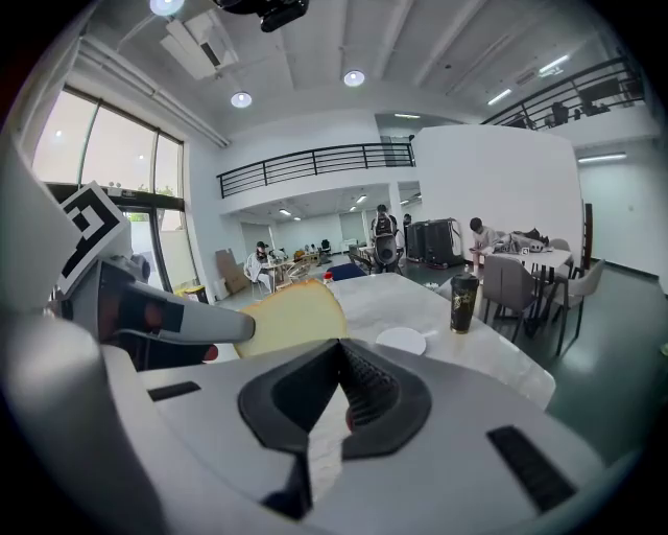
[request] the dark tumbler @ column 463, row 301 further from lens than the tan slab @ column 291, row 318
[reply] Yes
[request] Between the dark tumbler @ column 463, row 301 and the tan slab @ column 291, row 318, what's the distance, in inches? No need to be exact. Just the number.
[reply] 19
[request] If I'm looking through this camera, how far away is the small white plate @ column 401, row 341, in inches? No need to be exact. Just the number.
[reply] 18
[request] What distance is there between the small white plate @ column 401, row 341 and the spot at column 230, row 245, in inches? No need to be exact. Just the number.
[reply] 211
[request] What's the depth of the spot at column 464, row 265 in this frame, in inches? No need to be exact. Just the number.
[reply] 112
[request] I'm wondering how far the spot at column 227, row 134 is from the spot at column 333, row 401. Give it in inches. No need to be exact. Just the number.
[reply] 259
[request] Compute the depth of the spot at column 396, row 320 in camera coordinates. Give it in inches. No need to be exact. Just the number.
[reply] 23
